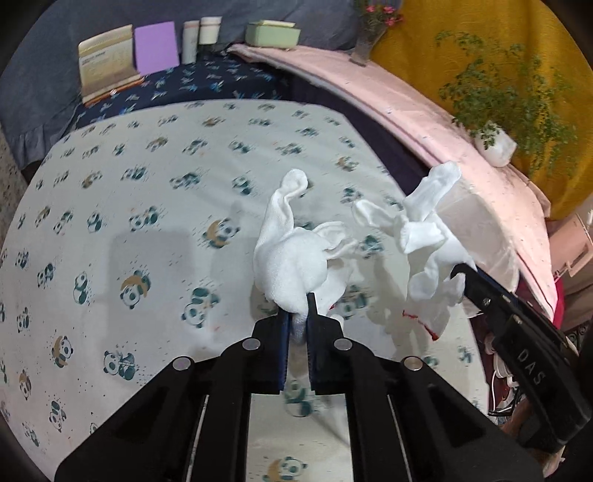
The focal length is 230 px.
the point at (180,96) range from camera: 0.444 meters
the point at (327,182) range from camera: 0.289 meters
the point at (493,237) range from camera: 0.344 meters
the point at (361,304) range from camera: 0.206 meters
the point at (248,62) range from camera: 0.669 meters
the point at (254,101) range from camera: 0.392 meters
